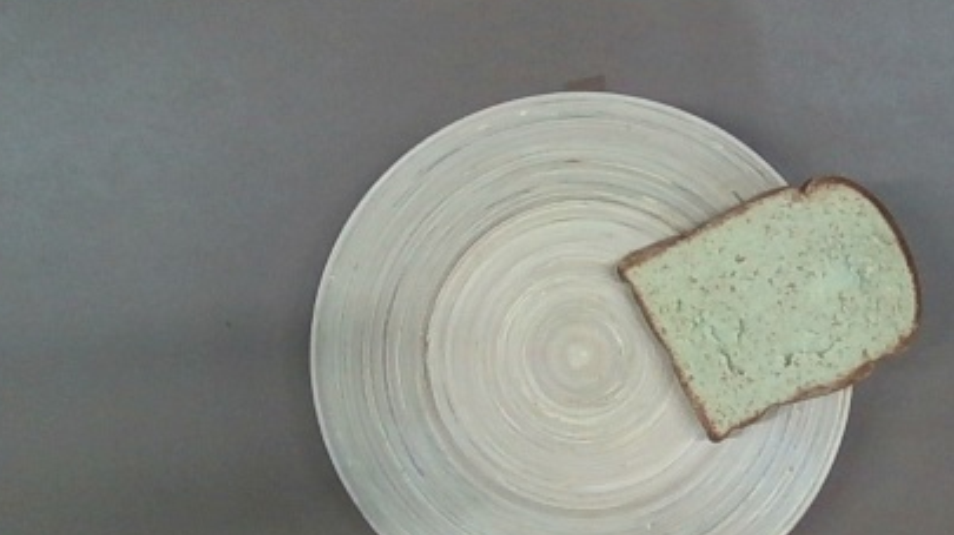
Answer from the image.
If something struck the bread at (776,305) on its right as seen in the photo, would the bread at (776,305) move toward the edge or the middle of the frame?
The middle.
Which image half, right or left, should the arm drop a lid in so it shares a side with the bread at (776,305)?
Right.
